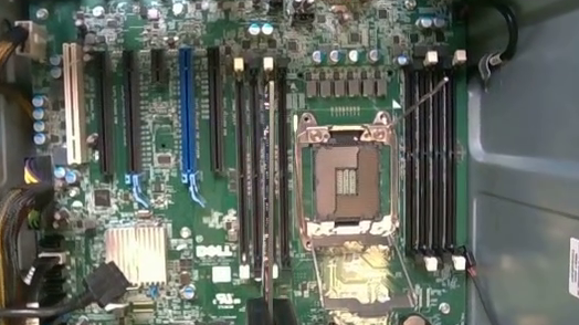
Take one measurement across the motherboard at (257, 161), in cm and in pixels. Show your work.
Actual span ≈ 31.1 cm
Edge pixels: (51, 166), (465, 157)
Span in the image = √((465 - 51)² + (166 - 157)²) = 414 px
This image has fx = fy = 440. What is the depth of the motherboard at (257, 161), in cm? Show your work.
Distance from the camera = focal length · actual span / span in the image = 440 · 31.1 / 414 = 33.1 cm
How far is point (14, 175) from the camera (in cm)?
30.8
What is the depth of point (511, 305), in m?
0.279
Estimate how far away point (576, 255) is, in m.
0.222
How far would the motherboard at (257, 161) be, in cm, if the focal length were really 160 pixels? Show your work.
Distance from the camera = focal length · actual span / span in the image = 160 · 31.1 / 414 = 12.0 cm
